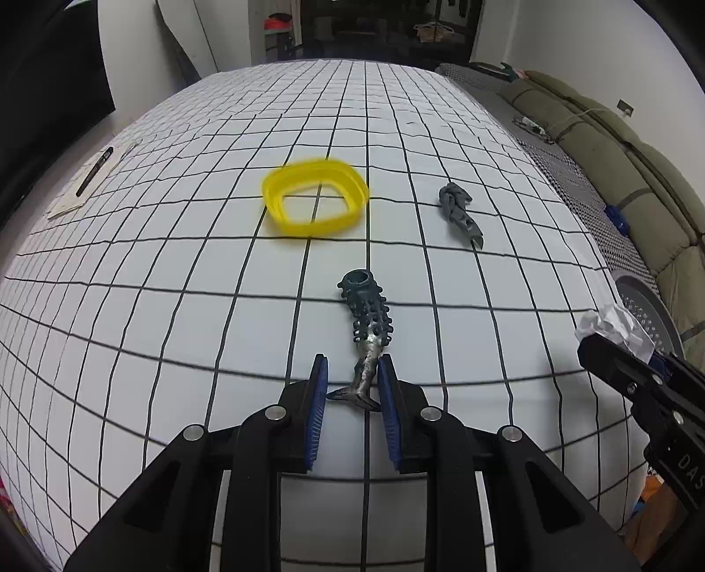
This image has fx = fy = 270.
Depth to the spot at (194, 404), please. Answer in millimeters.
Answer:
113 mm
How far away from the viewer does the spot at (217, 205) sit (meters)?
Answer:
0.196 m
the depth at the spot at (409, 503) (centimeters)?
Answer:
9.4 cm
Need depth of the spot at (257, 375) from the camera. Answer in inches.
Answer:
4.9 in
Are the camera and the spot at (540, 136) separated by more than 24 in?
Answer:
Yes
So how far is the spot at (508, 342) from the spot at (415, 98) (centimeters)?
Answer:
46.4 cm
